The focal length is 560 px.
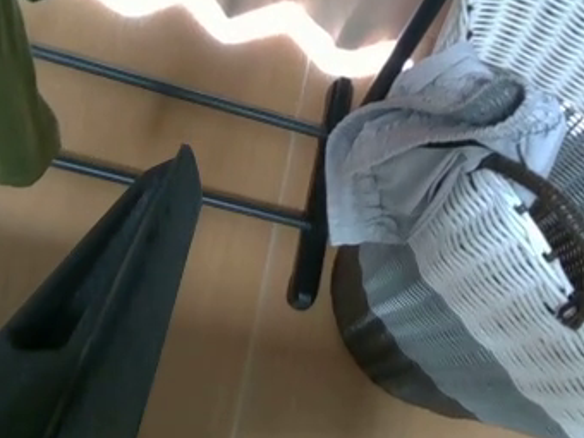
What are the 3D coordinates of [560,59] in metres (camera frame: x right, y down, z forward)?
(0.310, -0.184, 0.604)

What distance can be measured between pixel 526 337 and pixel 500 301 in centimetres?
3.7

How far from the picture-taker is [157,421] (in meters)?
0.719

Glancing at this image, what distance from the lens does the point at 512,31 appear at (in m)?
0.611

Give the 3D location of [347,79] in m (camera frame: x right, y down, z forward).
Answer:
(0.095, -0.230, 0.916)

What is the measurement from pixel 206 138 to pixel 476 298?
0.500 meters

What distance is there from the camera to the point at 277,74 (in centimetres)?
89.6

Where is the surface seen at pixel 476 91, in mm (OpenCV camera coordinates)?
(126, -86, 365)

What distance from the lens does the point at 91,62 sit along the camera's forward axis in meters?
0.827

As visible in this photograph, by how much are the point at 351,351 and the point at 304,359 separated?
0.067 meters

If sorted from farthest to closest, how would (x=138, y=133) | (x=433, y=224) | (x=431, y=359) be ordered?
(x=138, y=133) > (x=431, y=359) > (x=433, y=224)

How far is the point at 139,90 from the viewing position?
83.7 centimetres

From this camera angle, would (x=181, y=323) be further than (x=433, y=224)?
Yes

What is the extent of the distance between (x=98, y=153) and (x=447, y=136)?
1.866ft

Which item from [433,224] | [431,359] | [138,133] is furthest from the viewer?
[138,133]

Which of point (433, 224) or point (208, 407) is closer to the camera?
point (433, 224)

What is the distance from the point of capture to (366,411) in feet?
2.539

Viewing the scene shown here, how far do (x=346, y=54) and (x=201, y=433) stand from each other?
24.08 inches

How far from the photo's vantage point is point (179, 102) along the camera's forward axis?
0.845 meters

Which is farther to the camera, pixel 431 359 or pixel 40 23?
pixel 40 23

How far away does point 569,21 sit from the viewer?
0.566 m

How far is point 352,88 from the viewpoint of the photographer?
2.983 ft

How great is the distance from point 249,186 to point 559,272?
527mm
